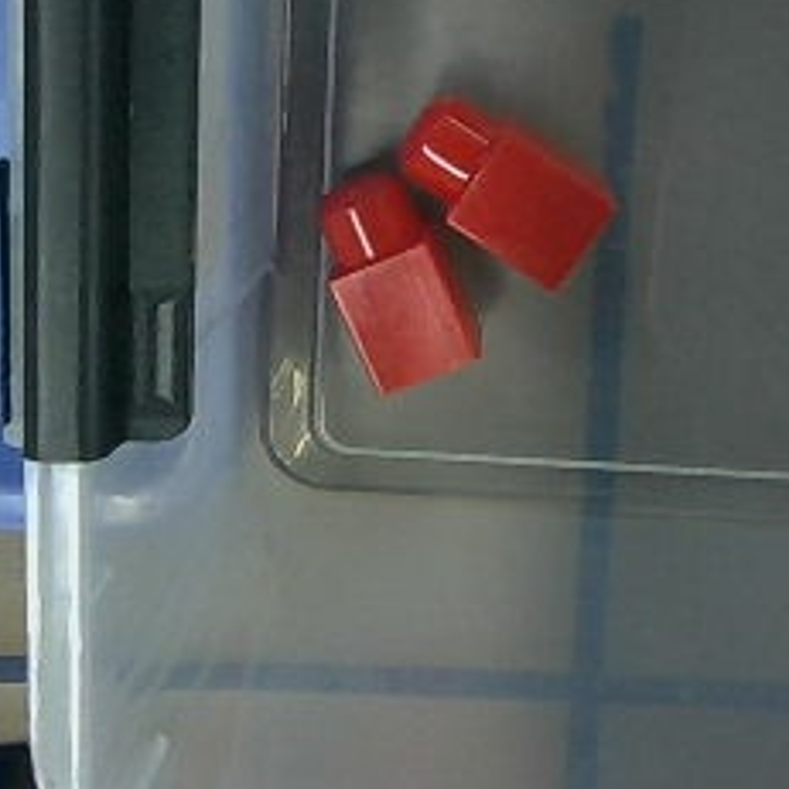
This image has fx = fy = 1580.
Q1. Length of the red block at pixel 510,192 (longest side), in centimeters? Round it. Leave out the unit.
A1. 6

